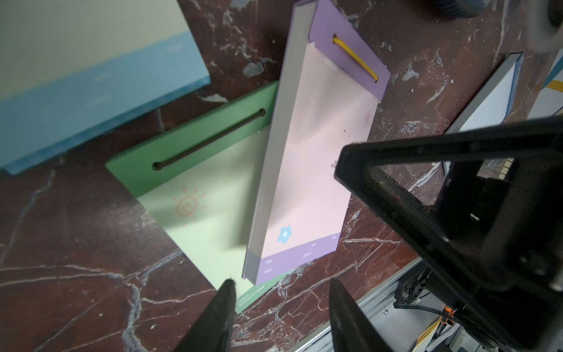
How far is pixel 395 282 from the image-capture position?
370 mm

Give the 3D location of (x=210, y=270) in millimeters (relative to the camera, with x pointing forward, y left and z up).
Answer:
(132, 47, -60)

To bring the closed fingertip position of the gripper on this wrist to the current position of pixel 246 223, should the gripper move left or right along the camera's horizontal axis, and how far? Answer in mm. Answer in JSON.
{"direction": "left", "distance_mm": 23}

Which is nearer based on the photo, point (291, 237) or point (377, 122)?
point (291, 237)

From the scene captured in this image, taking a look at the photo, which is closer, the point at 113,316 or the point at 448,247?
the point at 448,247

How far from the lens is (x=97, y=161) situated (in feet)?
0.31

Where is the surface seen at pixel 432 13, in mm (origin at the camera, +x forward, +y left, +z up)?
(172, -132, 132)

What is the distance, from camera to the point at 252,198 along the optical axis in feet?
0.42

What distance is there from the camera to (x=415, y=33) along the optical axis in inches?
6.69

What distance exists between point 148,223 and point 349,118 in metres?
0.14

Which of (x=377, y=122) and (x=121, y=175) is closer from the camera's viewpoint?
(x=121, y=175)

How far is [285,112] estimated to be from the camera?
100 mm

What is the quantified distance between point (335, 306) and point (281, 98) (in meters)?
0.09

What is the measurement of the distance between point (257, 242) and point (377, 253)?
24.6cm

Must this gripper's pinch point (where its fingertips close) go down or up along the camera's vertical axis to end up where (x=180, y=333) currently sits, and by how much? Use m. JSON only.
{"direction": "down", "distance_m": 0.070}

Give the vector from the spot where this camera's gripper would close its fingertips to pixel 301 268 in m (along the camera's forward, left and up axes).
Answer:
(0.114, -0.022, -0.042)

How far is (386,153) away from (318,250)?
0.318ft

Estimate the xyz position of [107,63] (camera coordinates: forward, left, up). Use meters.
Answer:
(0.074, 0.066, 0.040)

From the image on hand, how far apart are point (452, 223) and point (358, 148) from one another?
0.355 ft

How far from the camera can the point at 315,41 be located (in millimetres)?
93

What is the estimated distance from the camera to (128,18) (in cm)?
7.3

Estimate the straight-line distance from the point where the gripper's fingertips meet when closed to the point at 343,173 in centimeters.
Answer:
5.9

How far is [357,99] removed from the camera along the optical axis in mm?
132

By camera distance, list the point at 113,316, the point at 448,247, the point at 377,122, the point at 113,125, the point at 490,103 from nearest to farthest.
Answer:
1. the point at 448,247
2. the point at 113,125
3. the point at 113,316
4. the point at 377,122
5. the point at 490,103

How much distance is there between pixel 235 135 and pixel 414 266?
17.61 inches

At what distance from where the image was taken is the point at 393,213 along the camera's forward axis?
82 mm

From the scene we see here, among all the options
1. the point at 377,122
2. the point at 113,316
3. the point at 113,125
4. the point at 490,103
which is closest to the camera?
the point at 113,125
